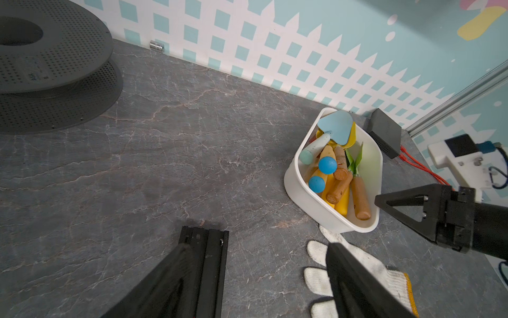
jaw tips to the storage box near (x=292, y=181) forward along the gripper's axis	176 mm
the storage box near (x=292, y=181) left/right from fingers	58 mm to the right
